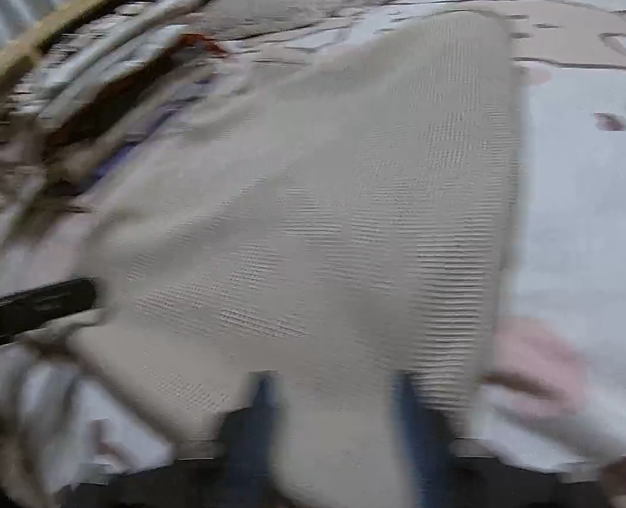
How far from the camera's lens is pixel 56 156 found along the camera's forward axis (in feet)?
1.184

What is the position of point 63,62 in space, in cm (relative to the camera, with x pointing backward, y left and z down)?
(-32.2, 31.1, -24.6)

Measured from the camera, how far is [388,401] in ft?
0.354

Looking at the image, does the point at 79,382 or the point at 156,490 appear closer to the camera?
the point at 156,490

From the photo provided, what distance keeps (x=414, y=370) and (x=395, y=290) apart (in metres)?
0.029

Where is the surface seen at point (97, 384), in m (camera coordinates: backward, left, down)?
(-0.173, 0.127, 0.072)

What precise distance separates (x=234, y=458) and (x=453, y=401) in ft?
0.214

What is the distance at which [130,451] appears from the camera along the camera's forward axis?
0.137 meters

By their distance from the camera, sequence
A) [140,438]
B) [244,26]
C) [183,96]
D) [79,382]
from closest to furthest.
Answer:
[140,438] → [79,382] → [183,96] → [244,26]

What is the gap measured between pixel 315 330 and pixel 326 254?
0.030 m

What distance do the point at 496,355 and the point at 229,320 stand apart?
0.109 metres

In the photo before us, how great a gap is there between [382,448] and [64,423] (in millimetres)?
190

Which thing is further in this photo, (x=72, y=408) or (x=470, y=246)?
(x=72, y=408)

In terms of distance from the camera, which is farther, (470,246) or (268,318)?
(268,318)

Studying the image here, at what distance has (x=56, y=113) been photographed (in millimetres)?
340

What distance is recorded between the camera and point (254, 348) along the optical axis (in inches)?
5.60

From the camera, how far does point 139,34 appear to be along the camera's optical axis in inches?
15.35

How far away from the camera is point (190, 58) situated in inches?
18.79

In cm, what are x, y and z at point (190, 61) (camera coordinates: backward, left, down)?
(-47.7, 19.0, -29.9)

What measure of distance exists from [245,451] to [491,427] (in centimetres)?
7.3

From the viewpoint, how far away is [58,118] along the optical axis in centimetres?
34.4

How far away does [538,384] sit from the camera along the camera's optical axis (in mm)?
88

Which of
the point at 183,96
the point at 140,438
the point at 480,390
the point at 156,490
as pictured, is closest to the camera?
the point at 156,490
